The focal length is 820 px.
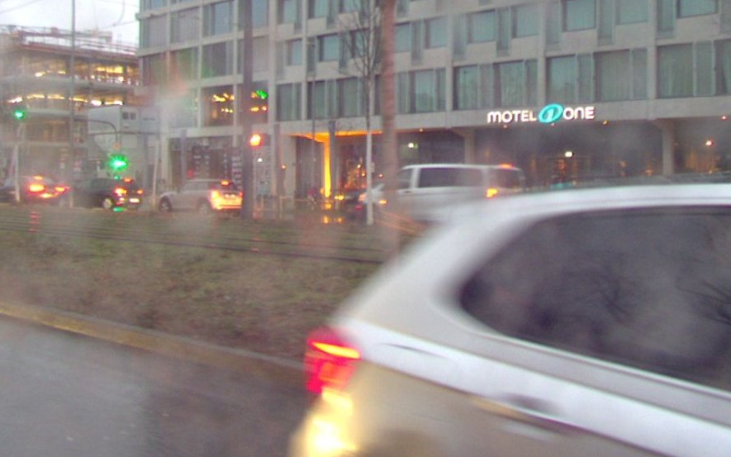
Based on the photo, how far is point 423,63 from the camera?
151 feet

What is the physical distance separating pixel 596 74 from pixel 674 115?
15.0 ft

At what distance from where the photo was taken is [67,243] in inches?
634

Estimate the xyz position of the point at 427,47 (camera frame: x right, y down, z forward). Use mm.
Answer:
(3575, -10069, 46399)

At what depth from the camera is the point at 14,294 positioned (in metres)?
8.80

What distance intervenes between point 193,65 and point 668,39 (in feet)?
126

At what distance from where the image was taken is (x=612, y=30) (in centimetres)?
3862

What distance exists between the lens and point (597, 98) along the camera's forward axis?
39556 millimetres

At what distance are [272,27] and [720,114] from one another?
29805 mm

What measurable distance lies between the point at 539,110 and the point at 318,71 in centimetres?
1622

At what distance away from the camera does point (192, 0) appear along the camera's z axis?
6333 cm

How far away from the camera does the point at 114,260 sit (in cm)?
1318

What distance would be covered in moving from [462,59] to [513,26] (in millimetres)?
3372

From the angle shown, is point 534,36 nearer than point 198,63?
Yes

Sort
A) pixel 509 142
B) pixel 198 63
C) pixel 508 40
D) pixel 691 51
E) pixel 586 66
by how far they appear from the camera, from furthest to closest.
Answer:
1. pixel 198 63
2. pixel 509 142
3. pixel 508 40
4. pixel 586 66
5. pixel 691 51

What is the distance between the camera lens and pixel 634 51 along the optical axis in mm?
38002

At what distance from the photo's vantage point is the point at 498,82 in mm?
43297

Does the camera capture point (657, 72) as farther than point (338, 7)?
No

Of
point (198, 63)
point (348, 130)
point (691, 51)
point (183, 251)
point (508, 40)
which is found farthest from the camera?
point (198, 63)

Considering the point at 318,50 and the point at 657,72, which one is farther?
the point at 318,50

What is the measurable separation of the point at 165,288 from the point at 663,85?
33.1m

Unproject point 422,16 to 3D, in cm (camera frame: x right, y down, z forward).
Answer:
(327, -1174, 4610)

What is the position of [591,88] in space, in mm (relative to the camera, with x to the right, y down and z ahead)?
(10993, -6635, 39397)
